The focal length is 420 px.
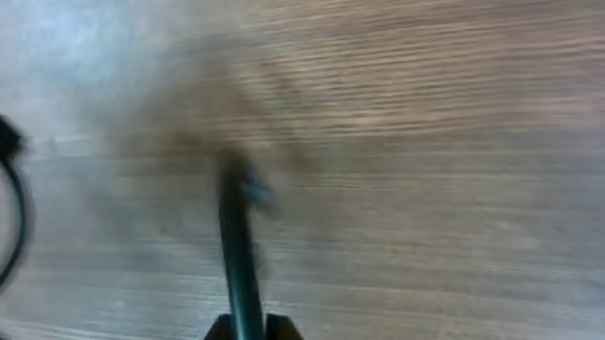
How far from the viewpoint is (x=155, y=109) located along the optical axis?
242 millimetres

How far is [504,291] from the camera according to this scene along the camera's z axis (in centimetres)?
22.0

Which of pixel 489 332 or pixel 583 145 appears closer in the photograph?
pixel 583 145

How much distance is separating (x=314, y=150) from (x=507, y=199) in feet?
0.316

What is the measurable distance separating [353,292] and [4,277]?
0.256 m

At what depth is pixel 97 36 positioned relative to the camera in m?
0.242

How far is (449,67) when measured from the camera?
0.209 m

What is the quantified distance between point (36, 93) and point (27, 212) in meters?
0.084

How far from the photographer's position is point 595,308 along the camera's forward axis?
8.42 inches

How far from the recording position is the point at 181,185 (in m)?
0.246

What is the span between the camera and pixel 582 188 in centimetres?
20.7

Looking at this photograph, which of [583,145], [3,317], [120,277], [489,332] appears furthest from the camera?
[3,317]

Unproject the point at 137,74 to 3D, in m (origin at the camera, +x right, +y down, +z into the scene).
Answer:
(-0.098, -0.057, 0.240)

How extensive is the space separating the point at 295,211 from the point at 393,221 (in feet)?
0.172

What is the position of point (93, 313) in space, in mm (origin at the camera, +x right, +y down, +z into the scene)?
(-146, 100, 275)

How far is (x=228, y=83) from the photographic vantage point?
0.231m

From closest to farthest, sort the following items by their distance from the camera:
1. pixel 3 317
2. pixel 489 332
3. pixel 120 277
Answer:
1. pixel 489 332
2. pixel 120 277
3. pixel 3 317

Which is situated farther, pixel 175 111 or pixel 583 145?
pixel 175 111

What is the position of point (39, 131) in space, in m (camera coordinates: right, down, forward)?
(-0.174, -0.026, 0.260)

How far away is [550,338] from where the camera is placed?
0.721 ft

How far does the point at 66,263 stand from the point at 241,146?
15.5 centimetres

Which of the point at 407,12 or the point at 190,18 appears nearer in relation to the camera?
the point at 407,12

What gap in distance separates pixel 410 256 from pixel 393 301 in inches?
1.08
